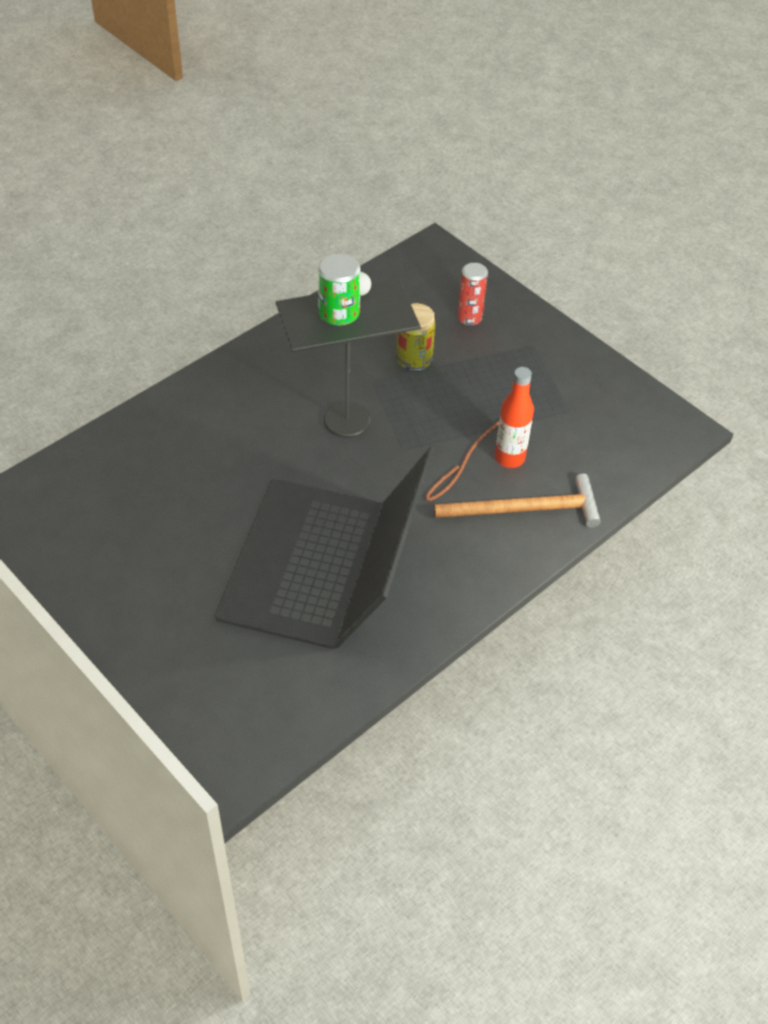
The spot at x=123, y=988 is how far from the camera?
255 cm

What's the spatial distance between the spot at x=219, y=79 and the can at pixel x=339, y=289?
264 cm

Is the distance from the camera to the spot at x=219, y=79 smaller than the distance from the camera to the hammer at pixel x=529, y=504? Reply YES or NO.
NO

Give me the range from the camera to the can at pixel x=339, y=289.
221 cm

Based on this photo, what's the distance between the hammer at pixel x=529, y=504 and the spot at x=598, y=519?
13 cm

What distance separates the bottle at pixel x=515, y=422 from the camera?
236 cm

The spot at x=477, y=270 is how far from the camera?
262 cm

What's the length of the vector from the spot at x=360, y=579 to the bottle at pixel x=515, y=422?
42 cm

